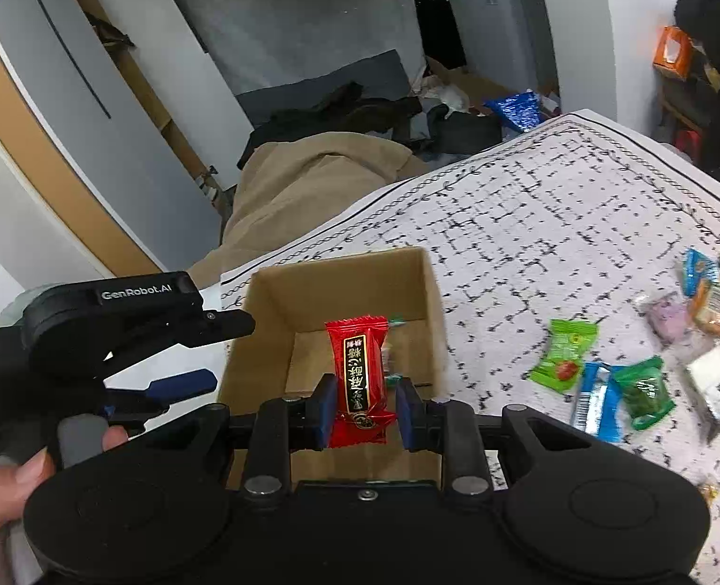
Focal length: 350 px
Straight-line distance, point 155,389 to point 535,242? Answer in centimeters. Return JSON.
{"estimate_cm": 37.1}
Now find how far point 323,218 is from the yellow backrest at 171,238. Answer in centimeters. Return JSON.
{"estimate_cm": null}
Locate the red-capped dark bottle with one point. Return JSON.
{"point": null}
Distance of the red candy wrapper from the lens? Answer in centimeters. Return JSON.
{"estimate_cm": 13.5}
